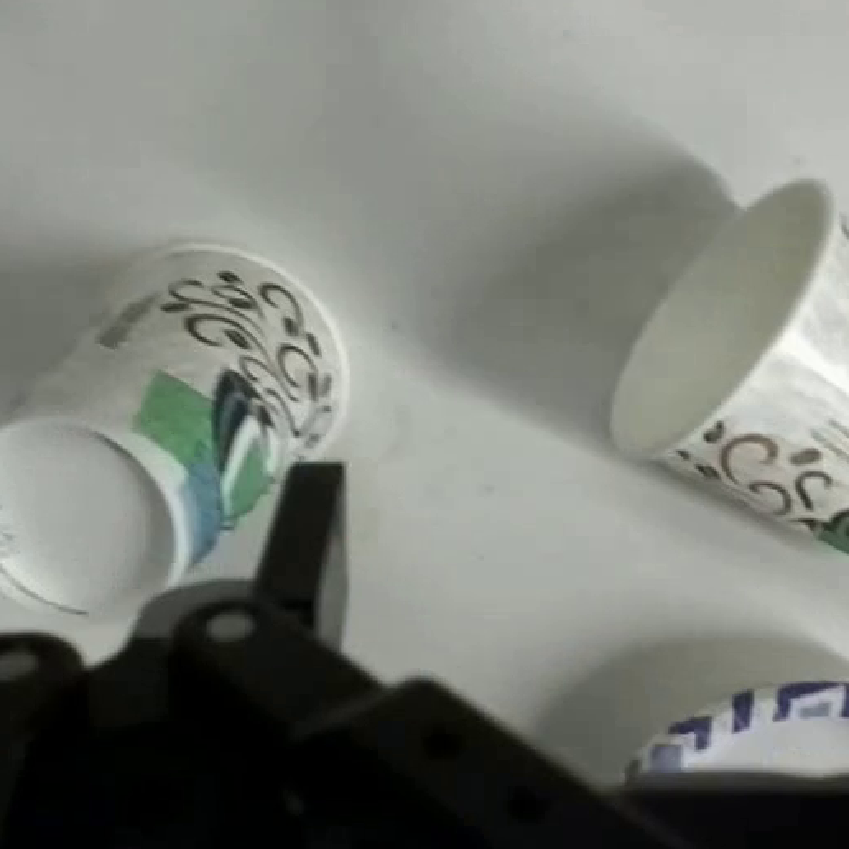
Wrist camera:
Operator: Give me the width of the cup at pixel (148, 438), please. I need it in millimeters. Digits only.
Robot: 62
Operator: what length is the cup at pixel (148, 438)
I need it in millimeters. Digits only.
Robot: 126
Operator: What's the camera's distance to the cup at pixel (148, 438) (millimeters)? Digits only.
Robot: 295
